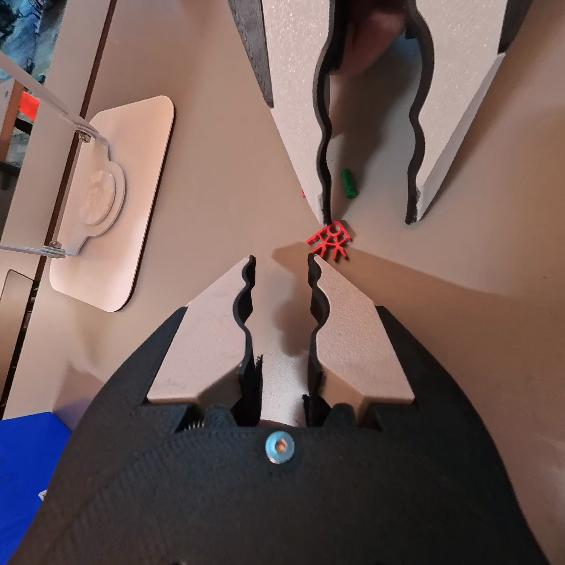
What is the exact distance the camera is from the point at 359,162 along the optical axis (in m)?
0.149

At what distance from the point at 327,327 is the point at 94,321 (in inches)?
10.68

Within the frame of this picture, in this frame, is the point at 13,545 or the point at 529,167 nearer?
the point at 529,167

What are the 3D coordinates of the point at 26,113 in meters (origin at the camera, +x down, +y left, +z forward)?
(-1.564, 2.366, 2.190)

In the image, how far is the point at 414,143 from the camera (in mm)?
137

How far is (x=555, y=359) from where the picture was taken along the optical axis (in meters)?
0.101

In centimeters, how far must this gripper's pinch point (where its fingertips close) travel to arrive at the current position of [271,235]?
2.7

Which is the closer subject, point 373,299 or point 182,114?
point 373,299

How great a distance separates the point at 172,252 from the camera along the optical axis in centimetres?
21.1

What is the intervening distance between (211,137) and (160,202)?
0.254 ft

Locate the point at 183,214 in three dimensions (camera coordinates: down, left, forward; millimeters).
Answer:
(-60, 89, 212)

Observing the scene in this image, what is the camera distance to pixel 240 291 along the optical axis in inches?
3.97

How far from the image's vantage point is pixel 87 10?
361 millimetres

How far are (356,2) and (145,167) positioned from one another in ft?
0.714

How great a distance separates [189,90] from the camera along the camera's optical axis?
23.1 cm

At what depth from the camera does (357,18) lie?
11.0 centimetres

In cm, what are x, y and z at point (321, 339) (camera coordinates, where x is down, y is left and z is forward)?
(1.9, -1.3, 7.9)

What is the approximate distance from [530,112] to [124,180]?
0.315 metres

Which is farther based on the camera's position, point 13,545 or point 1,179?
point 1,179

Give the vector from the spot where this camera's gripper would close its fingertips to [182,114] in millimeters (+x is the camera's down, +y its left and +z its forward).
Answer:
(-149, 97, 79)

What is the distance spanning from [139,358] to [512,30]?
0.497ft

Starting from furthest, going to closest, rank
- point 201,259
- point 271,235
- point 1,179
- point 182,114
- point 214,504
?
1. point 1,179
2. point 182,114
3. point 201,259
4. point 271,235
5. point 214,504

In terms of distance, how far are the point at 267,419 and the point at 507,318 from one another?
0.464 ft

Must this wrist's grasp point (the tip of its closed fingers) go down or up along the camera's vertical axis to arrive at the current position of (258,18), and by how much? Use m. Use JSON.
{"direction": "up", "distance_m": 0.082}

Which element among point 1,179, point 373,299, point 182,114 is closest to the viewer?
point 373,299

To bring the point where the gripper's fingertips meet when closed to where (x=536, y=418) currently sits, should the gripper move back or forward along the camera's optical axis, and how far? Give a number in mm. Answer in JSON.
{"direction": "back", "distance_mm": 51}

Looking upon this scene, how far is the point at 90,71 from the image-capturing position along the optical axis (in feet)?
1.082
